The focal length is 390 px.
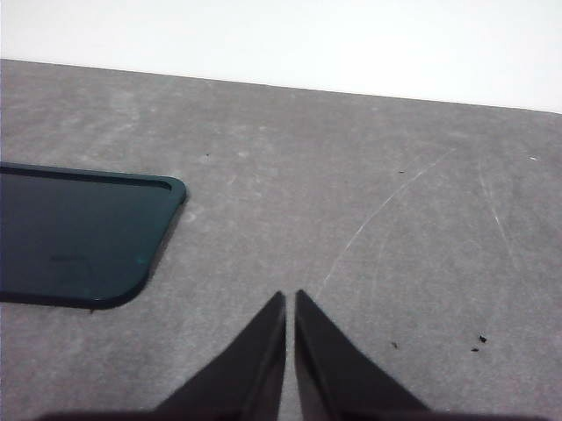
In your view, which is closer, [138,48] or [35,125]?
[35,125]

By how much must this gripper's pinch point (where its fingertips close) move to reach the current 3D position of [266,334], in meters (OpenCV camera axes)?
(-0.006, 0.000, -0.030)

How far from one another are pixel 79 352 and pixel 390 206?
0.290m

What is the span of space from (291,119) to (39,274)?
384mm

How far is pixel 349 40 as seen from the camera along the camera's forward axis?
2.117 ft

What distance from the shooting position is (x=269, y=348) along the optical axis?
0.087 metres

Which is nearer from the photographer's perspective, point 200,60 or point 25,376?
point 25,376

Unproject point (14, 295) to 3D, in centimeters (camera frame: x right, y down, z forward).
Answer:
(-17.5, 5.5, 25.5)

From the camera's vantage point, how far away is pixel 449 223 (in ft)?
1.245

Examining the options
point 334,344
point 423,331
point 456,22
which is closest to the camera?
point 334,344

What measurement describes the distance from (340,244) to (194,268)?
0.401ft

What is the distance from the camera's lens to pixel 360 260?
1.054ft

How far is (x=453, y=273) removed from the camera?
1.045ft

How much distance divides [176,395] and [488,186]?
1.494ft

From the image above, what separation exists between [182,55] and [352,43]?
28.3cm

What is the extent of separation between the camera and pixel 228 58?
0.666 meters

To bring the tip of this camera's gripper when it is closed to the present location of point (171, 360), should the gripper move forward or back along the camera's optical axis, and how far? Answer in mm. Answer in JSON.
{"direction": "forward", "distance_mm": 108}

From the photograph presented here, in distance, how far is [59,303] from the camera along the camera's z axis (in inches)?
10.09

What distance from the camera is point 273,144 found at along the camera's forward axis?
493 millimetres

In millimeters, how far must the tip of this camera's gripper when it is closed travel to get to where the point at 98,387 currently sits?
153

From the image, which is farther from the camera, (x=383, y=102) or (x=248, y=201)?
(x=383, y=102)

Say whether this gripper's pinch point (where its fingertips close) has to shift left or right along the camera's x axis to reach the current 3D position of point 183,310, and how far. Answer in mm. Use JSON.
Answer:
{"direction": "left", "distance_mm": 70}

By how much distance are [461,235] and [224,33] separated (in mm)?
493

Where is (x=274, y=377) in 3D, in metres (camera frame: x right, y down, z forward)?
(-0.003, 0.040, 0.094)

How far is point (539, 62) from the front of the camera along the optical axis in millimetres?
654

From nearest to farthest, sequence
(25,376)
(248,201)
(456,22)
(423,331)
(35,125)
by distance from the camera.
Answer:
(25,376)
(423,331)
(248,201)
(35,125)
(456,22)

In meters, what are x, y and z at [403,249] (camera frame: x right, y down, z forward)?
(0.099, 0.034, 0.339)
